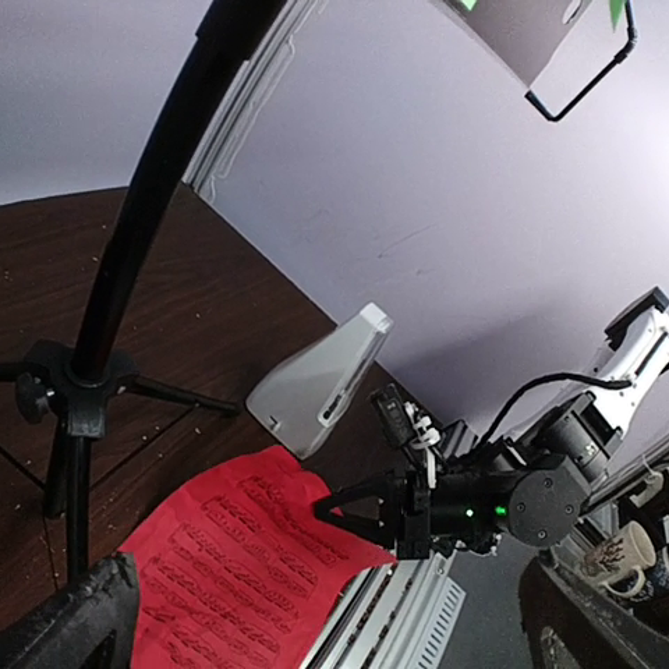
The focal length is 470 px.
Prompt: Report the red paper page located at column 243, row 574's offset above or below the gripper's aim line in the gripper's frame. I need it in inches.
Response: You'd move 11.5 in down.

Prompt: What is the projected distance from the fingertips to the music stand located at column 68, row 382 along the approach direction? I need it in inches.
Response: Roughly 5.1 in.

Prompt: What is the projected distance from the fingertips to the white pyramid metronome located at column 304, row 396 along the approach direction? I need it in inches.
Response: Roughly 15.9 in.

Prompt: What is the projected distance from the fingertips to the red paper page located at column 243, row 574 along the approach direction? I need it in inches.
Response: Roughly 8.7 in.

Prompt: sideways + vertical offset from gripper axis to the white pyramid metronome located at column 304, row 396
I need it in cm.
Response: You'd move 3.1 cm left and 19.2 cm down.

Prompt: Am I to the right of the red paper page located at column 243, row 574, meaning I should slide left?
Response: yes

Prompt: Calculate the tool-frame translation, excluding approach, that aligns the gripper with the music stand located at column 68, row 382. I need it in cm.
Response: It's 13.8 cm left and 2.3 cm down.

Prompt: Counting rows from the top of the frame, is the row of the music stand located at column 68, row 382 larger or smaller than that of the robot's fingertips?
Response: The row number is smaller for the music stand located at column 68, row 382.

